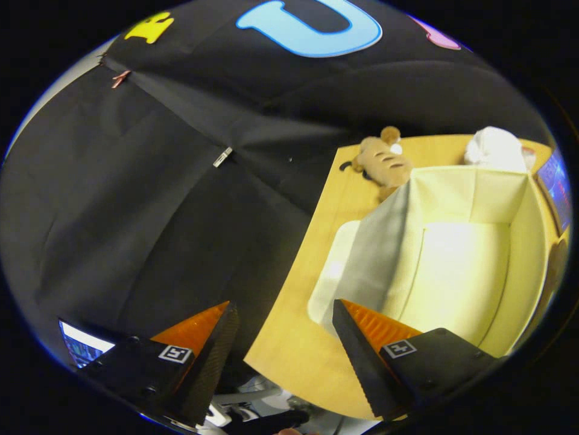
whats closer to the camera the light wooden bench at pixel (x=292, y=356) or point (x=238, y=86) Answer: the light wooden bench at pixel (x=292, y=356)
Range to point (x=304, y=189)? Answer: 0.899 meters
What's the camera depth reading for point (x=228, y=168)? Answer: 0.761 meters
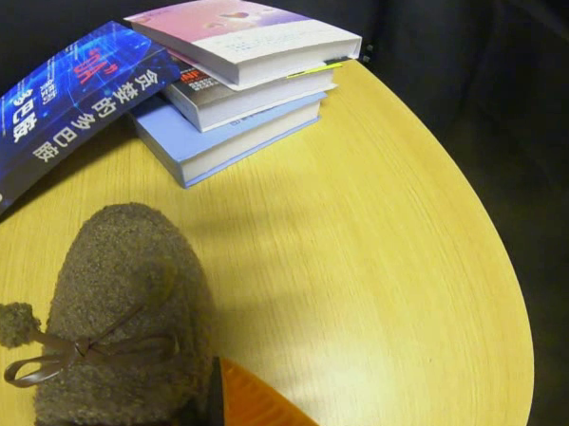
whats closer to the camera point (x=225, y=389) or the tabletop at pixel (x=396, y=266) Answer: point (x=225, y=389)
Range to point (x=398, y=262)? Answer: 0.228 meters
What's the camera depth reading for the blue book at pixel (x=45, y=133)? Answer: 0.184 meters
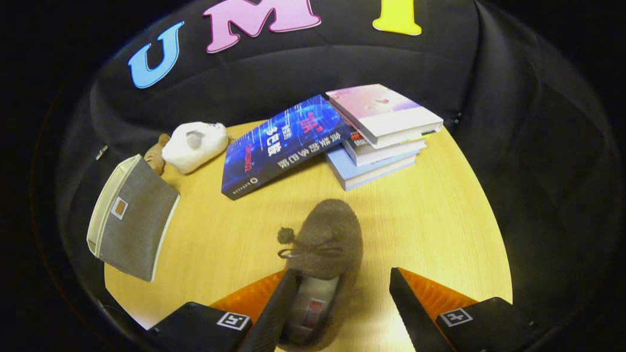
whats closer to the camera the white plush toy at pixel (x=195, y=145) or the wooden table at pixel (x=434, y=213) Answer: the wooden table
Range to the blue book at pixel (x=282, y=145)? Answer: 0.356 meters
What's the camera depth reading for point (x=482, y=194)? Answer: 0.268 meters
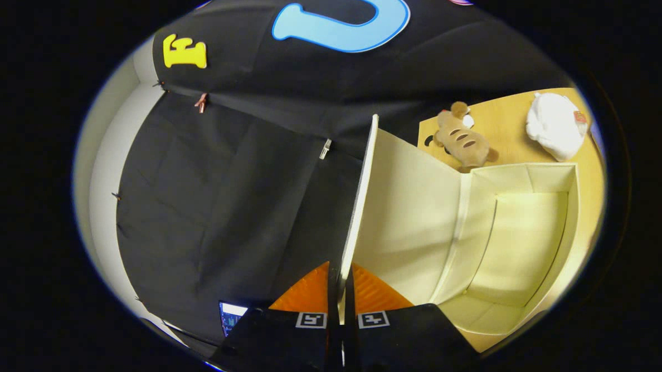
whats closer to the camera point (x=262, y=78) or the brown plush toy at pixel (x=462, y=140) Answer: the brown plush toy at pixel (x=462, y=140)
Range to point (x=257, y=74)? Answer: 0.555 meters
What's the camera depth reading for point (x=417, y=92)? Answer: 0.500 meters
